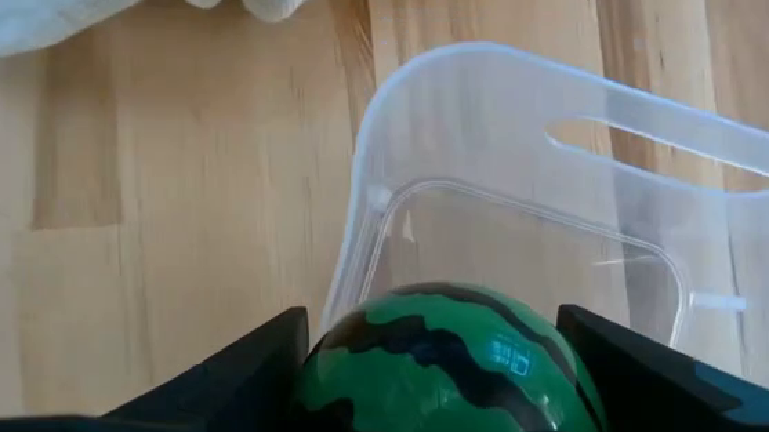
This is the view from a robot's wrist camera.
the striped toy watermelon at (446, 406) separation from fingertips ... 45 mm
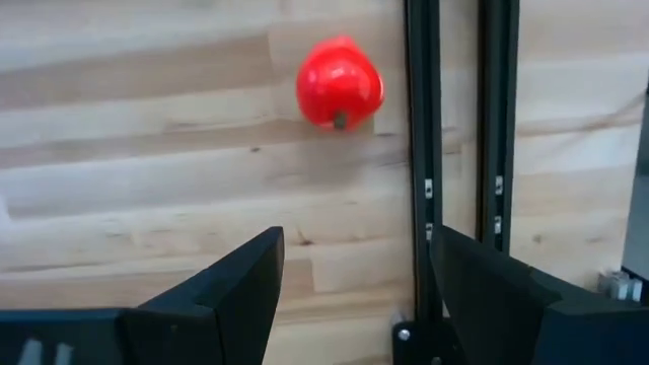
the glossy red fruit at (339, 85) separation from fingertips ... 127 mm
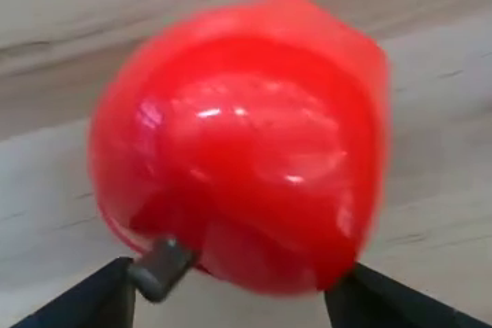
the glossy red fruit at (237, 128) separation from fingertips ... 48 mm
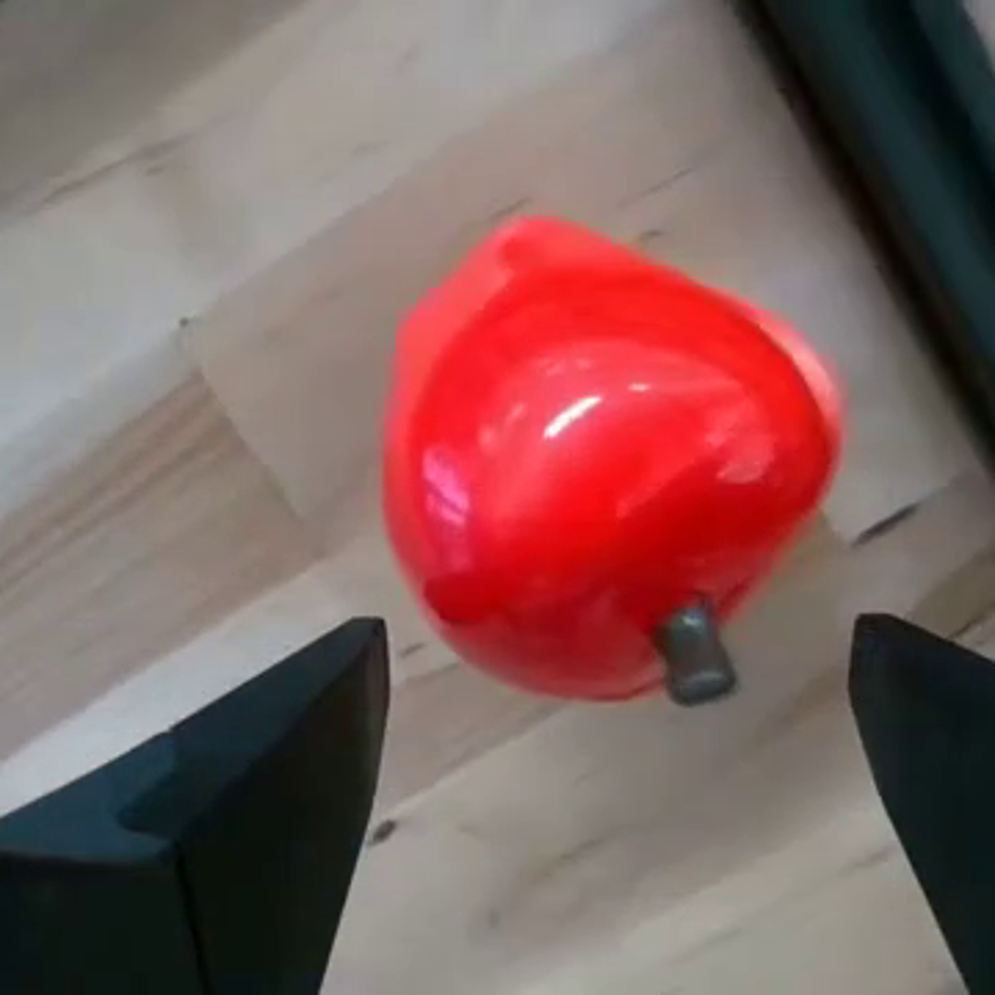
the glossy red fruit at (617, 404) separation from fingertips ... 31 mm
